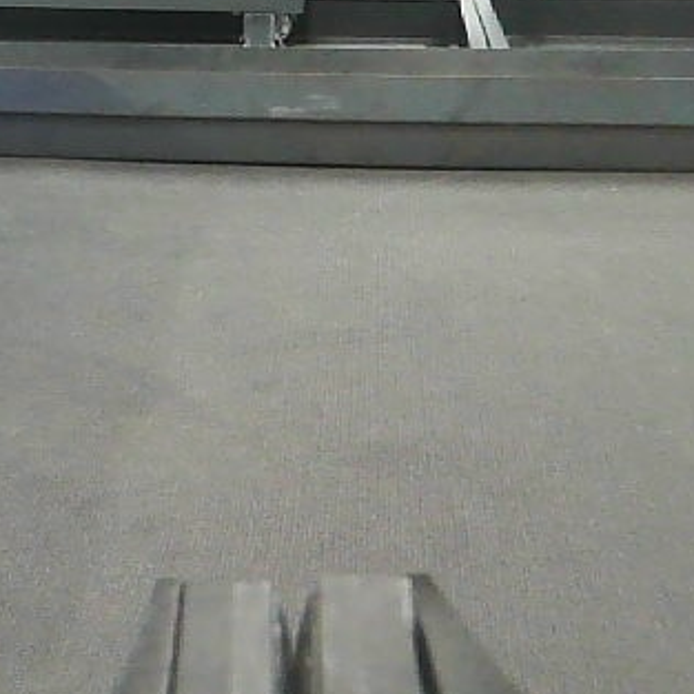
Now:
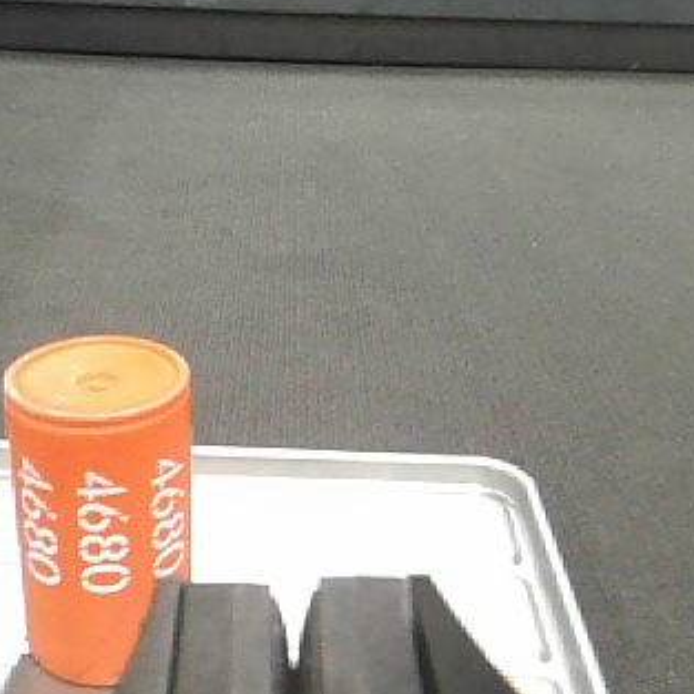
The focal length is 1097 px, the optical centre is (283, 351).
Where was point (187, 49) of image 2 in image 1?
[274, 157]
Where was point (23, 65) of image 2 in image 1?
[111, 180]
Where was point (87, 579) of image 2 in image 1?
out of view
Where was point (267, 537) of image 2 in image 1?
out of view
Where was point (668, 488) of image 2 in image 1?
out of view
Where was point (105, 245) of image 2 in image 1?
[194, 432]
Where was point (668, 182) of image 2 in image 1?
out of view
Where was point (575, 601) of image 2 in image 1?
out of view
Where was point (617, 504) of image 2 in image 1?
out of view
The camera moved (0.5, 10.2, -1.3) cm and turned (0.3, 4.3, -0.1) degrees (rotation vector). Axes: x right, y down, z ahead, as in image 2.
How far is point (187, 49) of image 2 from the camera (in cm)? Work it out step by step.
Match in image 1: (274, 157)
Lens distortion: small
Without the rotation = (274, 157) rotated by (-0.3, -4.3, 0.1) degrees = (192, 162)
Shift in y = 162 - 49 = 113 px
Pixels from centre = 162 - 351 = -189 px
Depth = (focal length · move down - pixels from centre · move ahead) / shift = (1097 · 10.2 - (-189) · (-1.3)) / 113 = (11189.4 - 245.7) / 113 = 10943.7 / 113 = 96.8 cm
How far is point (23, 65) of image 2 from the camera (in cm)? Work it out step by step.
Match in image 1: (111, 180)
Lens distortion: small
Without the rotation = (111, 180) rotated by (-0.3, -4.3, 0.1) degrees = (26, 183)
Shift in y = 183 - 65 = 118 px
Pixels from centre = 183 - 351 = -168 px
Depth = (focal length · move down - pixels from centre · move ahead) / shift = (1097 · 10.2 - (-168) · (-1.3)) / 118 = (11189.4 - 218.4) / 118 = 10971 / 118 = 93.0 cm
